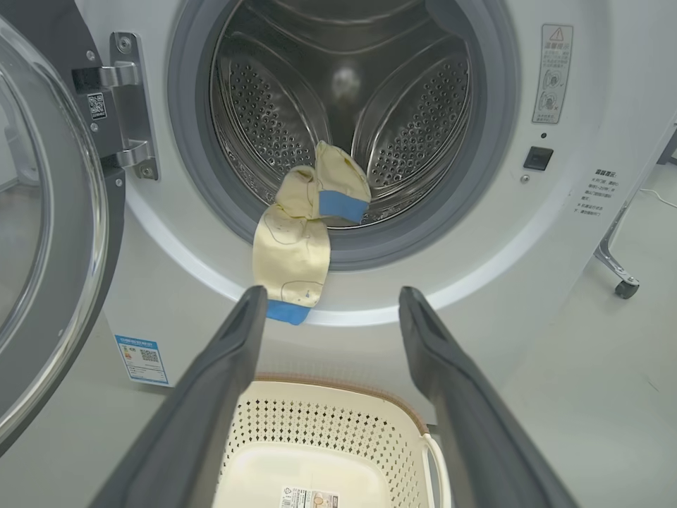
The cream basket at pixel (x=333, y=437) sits 21.3 inches from the camera.
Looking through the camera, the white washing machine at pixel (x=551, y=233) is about 14.4 inches away.
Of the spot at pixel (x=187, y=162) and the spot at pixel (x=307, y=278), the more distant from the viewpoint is the spot at pixel (x=307, y=278).
